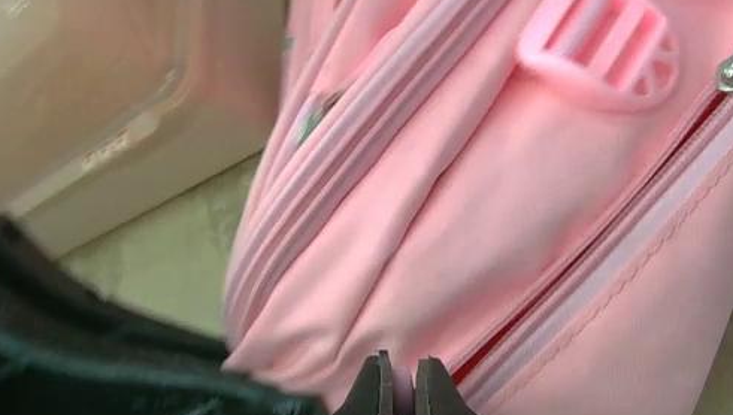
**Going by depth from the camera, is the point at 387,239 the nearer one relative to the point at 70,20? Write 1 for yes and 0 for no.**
1

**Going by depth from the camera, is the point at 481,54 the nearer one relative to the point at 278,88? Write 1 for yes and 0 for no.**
1

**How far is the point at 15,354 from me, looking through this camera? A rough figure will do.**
It's 178 mm away.

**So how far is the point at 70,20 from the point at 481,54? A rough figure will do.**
Straight line: 296 mm.

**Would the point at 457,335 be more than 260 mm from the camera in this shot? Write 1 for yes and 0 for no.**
0

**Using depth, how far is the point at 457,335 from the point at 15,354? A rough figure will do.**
118 mm or so.

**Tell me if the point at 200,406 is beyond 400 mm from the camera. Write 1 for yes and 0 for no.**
0

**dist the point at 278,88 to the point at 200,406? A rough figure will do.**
~353 mm

